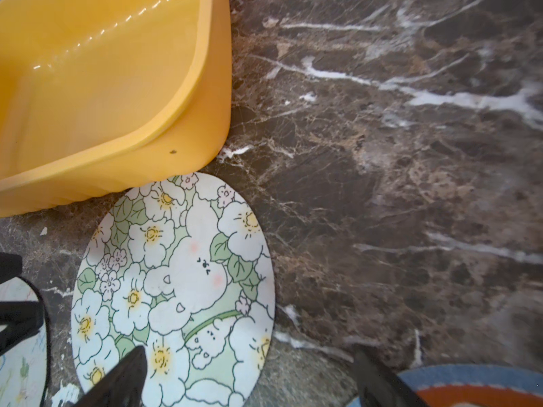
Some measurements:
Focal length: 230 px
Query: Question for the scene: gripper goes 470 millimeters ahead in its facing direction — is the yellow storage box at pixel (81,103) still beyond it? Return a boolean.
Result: false
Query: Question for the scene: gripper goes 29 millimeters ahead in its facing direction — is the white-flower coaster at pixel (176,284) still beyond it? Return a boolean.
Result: true
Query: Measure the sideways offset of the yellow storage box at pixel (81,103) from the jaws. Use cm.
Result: left 20.2 centimeters
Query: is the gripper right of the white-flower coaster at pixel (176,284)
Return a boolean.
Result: true
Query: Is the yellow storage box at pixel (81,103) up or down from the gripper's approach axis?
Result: up
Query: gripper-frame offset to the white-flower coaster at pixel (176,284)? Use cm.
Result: left 5.4 centimeters; down 3.9 centimeters; forward 6.6 centimeters
